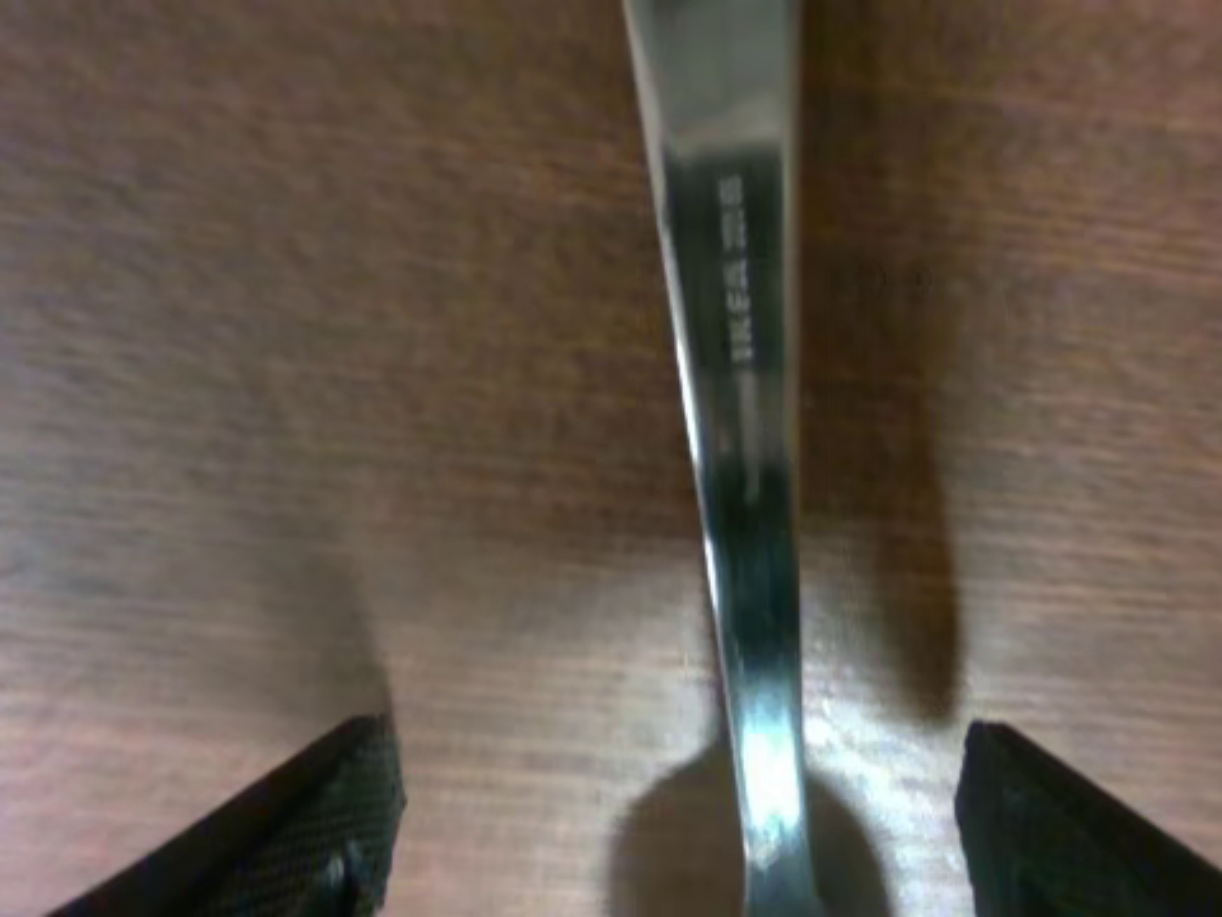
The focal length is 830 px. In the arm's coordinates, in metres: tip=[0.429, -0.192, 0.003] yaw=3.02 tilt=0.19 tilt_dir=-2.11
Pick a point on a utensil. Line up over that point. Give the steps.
Utensil: at (714, 47)
Where the gripper would land: (663, 717)
Error right in the picture ~ 0.005 m
Error up in the picture ~ 0.075 m
Picture right, in the arm's axes = (cos(yaw), sin(yaw)) = (cos(3.02), sin(3.02)) = (-0.993, 0.121)
Picture up, in the arm's axes = (-sin(yaw), cos(yaw)) = (-0.121, -0.993)
Move = error right * picture right + error up * picture up = 0.005 * (-0.993, 0.121) + 0.075 * (-0.121, -0.993) = (-0.014, -0.074) m
Target = tip + move = (0.429, -0.192) + (-0.014, -0.074) = (0.415, -0.266) m
Length of the move = sqrt((-0.014)**2 + (-0.074)**2) = 0.075 m
Already lined up (within 0.02 m)? 0.075 >= 0.02, so no
